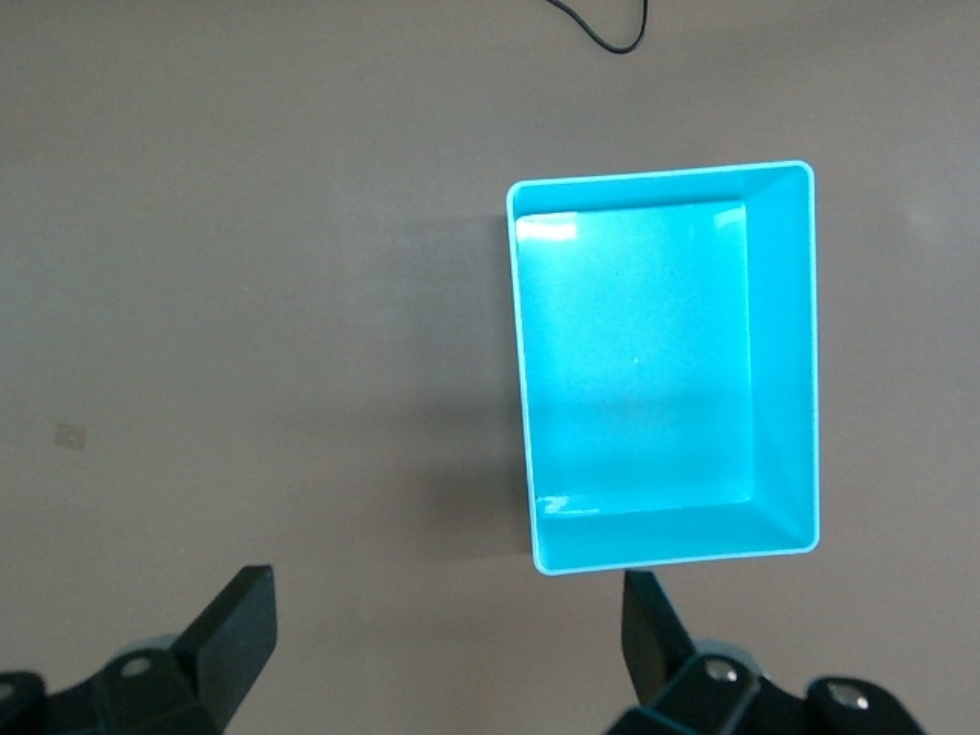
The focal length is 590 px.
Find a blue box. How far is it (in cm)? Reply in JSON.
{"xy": [665, 287], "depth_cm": 56.6}
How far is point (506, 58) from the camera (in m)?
0.55
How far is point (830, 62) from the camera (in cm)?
54.9
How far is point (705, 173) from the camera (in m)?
0.46
